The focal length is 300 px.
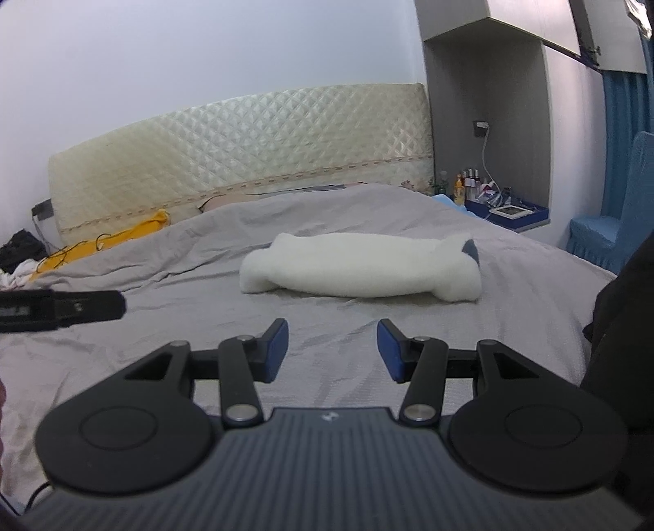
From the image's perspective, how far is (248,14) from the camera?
39.39 inches

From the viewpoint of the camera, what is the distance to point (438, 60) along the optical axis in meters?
1.21

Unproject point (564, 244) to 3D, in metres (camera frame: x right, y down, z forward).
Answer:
(1.197, -0.049, 1.233)

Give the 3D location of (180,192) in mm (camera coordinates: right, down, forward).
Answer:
(-615, -245, 1100)

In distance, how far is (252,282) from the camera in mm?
620

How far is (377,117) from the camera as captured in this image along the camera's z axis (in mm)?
1222

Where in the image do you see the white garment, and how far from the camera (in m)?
(360,269), 0.567 m

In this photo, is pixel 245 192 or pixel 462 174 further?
pixel 462 174

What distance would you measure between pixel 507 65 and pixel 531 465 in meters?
1.65

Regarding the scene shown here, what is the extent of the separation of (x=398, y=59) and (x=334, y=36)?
0.34 metres

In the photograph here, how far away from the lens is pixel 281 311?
1.818 feet

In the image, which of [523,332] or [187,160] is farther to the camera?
[187,160]

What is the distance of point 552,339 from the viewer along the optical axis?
1.141ft

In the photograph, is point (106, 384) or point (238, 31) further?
point (238, 31)

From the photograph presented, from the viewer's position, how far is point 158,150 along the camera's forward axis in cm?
102.8

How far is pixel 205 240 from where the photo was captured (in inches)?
34.21

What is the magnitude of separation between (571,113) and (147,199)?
6.513ft

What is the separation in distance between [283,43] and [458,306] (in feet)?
4.13
